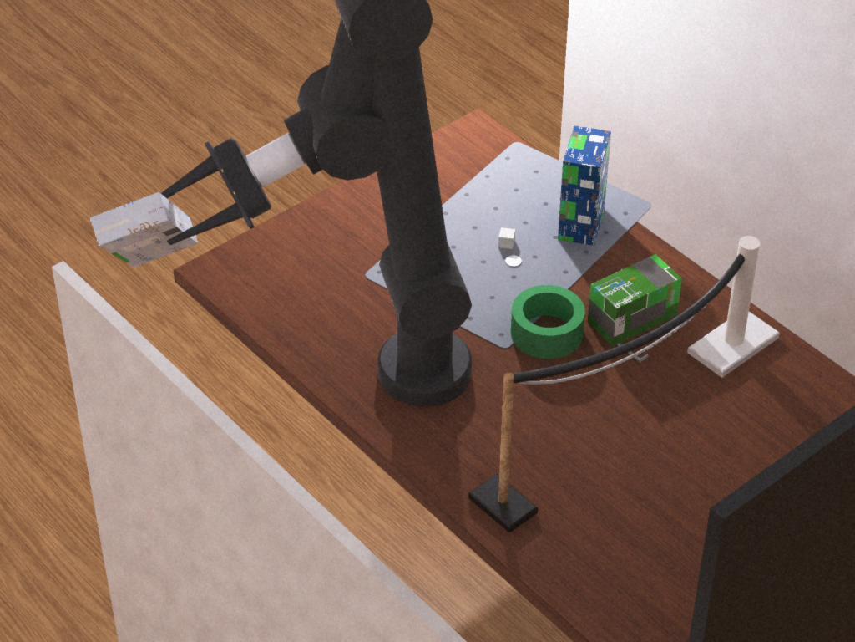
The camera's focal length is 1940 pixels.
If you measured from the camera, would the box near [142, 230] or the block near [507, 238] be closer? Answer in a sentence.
The box is the nearer one.
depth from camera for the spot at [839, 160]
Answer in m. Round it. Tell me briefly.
About 3.0 m from the camera.
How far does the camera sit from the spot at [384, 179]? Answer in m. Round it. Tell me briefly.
Somewhere near 2.5 m.
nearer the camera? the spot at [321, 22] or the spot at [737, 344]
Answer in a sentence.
It's the spot at [737, 344].
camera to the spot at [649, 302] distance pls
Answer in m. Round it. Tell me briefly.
Approximately 2.9 m.
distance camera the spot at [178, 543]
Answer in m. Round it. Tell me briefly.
Estimated at 3.0 m.
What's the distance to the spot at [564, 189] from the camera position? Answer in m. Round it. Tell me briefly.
3.0 m or so.
